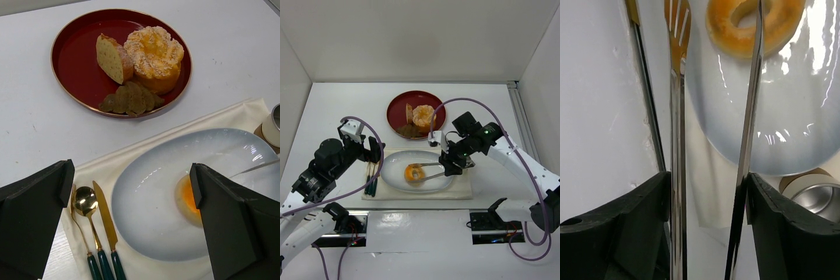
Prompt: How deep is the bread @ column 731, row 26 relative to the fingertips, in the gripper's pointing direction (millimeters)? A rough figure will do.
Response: 157

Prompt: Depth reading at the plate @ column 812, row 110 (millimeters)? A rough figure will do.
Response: 264

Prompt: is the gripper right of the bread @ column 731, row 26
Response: no

